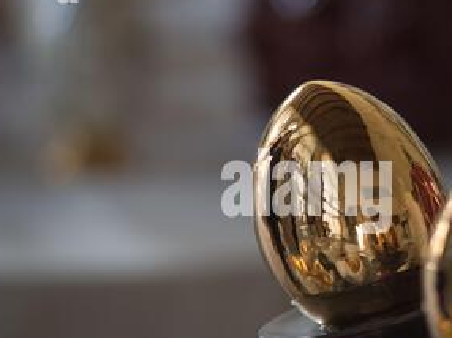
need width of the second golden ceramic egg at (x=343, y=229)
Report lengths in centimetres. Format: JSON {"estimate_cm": 6.8}
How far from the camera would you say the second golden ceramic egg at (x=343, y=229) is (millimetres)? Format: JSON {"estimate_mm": 784}
